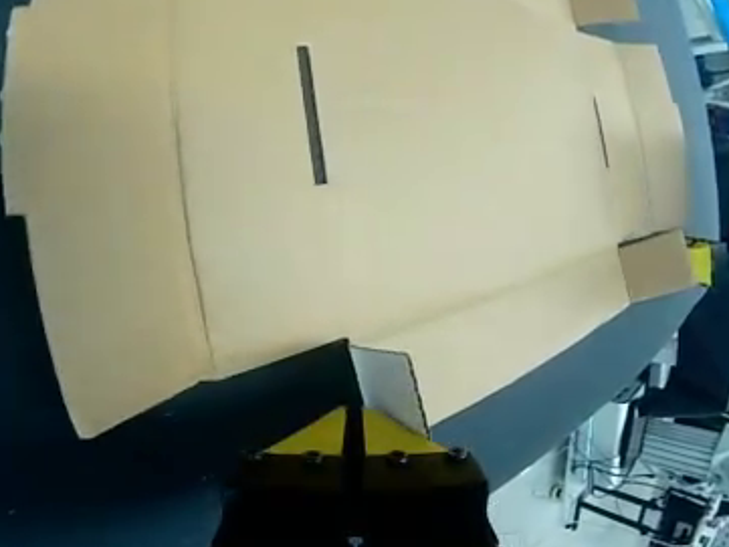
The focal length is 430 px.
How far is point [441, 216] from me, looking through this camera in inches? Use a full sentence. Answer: Seen from the camera, point [441, 216] lies at a depth of 5.9 inches.
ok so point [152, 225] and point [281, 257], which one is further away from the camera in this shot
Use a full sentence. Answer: Between point [281, 257] and point [152, 225], the one that lies farther from the camera is point [281, 257].
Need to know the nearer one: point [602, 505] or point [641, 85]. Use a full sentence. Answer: Between point [602, 505] and point [641, 85], the lens is nearest to point [641, 85].
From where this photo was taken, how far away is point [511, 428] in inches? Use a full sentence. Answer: The camera is separated from point [511, 428] by 7.2 inches.
